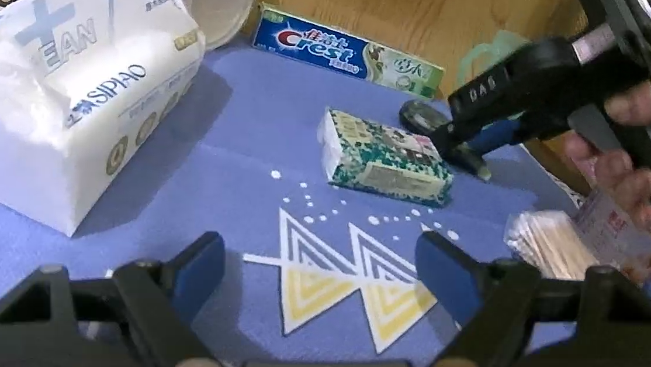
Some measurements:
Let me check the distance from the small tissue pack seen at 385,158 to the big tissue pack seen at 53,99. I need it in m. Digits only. 0.166
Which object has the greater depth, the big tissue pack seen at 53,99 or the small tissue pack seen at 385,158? small tissue pack
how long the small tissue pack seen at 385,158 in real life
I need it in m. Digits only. 0.078
